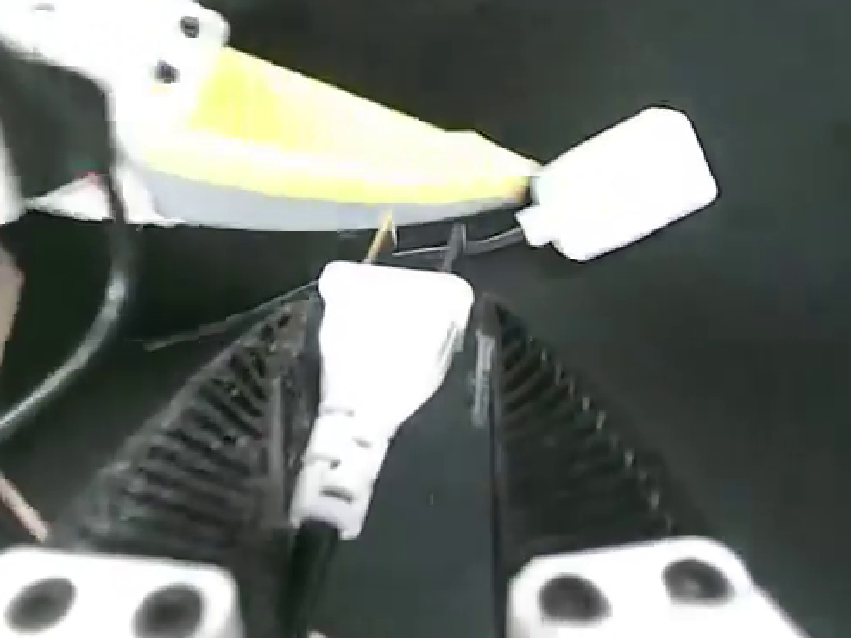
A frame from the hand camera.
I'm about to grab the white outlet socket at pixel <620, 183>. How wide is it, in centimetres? Around 3.3cm
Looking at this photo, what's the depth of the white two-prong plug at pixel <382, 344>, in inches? Around 5.0in
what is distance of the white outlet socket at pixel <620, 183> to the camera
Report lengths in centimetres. Around 23.3cm
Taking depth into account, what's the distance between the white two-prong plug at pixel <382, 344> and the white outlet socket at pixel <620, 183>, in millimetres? Around 127mm
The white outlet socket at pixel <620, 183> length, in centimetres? Around 5.8cm
